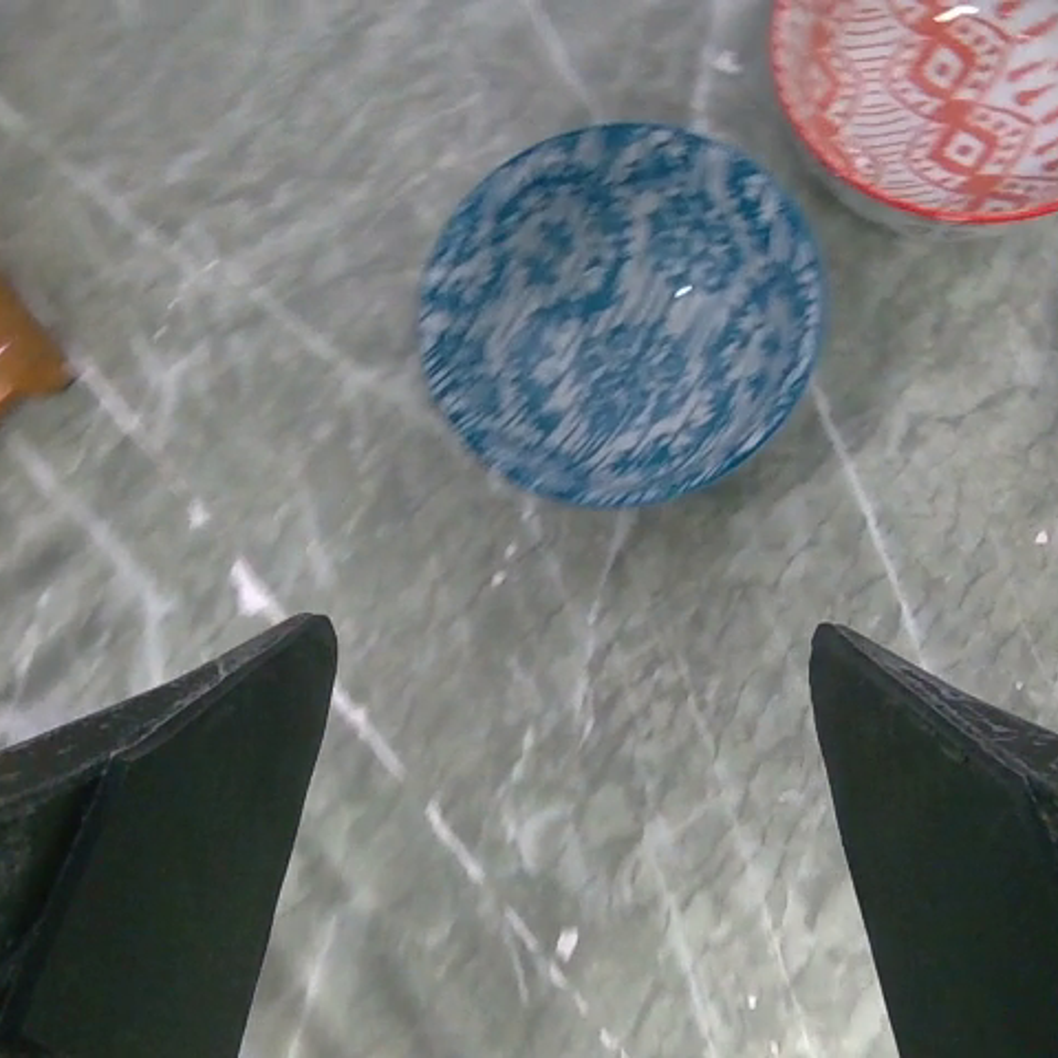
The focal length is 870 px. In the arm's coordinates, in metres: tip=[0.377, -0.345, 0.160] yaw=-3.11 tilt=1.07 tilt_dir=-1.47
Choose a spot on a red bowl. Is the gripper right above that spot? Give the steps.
Red bowl: pixel (992, 111)
Where the gripper would land: (640, 675)
Offset right in the picture ≈ 0.122 m
Offset up in the picture ≈ 0.188 m
Picture right, in the arm's axes = (cos(yaw), sin(yaw)) = (cos(-3.11), sin(-3.11)) = (-1.000, -0.032)
Picture up, in the arm's axes = (-sin(yaw), cos(yaw)) = (0.032, -1.000)
Move = offset right * picture right + offset up * picture up = 0.122 * (-1.000, -0.032) + 0.188 * (0.032, -1.000) = (-0.116, -0.192) m
Goal = tip + move = (0.377, -0.345) + (-0.116, -0.192) = (0.261, -0.537) m
Distance to move = sqrt((-0.116)^2 + (-0.192)^2) = 0.224 m
Lined up (within 0.02 m)? 0.224 >= 0.02, so no
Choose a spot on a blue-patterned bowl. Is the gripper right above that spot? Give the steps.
Blue-patterned bowl: pixel (627, 281)
Where the gripper would land: (640, 675)
Offset right in the picture ≈ -0.003 m
Offset up in the picture ≈ 0.132 m
Picture right, in the arm's axes = (cos(yaw), sin(yaw)) = (cos(-3.11), sin(-3.11)) = (-1.000, -0.032)
Picture up, in the arm's axes = (-sin(yaw), cos(yaw)) = (0.032, -1.000)
Move = offset right * picture right + offset up * picture up = -0.003 * (-1.000, -0.032) + 0.132 * (0.032, -1.000) = (0.007, -0.132) m
Goal = tip + move = (0.377, -0.345) + (0.007, -0.132) = (0.384, -0.477) m
Distance to move = sqrt(0.007^2 + (-0.132)^2) = 0.132 m
Lined up (within 0.02 m)? 0.132 >= 0.02, so no
